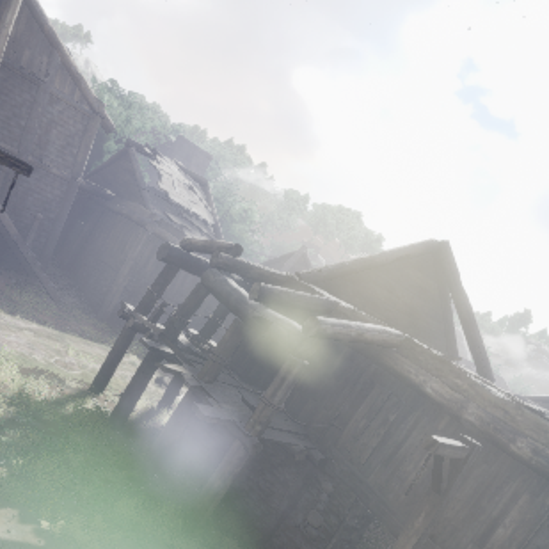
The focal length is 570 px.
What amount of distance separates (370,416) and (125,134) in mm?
27630

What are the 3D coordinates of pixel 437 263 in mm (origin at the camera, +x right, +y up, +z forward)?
(5298, 173, 19178)

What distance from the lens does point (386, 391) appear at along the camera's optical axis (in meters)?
11.9

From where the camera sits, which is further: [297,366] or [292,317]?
[292,317]

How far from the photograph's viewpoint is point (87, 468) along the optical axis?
11845mm

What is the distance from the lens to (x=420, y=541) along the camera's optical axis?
26.3 ft

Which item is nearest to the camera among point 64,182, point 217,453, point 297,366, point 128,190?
point 297,366

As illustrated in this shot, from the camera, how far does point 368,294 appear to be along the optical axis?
713 inches

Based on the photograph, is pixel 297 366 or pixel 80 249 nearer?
pixel 297 366

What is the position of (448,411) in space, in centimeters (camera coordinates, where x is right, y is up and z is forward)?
(333, -267, 1075)

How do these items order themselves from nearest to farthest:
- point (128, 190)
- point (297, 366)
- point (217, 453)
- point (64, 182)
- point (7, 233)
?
point (297, 366) < point (217, 453) < point (7, 233) < point (64, 182) < point (128, 190)

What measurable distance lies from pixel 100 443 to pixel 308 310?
6.12 metres

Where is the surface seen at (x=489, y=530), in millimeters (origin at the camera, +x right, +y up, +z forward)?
(3673, -4375, 9221)

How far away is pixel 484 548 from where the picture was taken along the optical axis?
30.0ft

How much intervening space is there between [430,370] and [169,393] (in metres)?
9.65

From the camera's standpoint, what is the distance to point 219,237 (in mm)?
30765

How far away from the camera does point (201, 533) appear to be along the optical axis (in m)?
11.5

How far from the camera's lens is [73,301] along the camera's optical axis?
26.3 metres

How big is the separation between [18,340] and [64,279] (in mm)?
11679

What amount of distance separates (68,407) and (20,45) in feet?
52.2

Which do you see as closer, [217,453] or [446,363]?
[446,363]

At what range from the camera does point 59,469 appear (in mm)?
10646

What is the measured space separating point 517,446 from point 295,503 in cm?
506
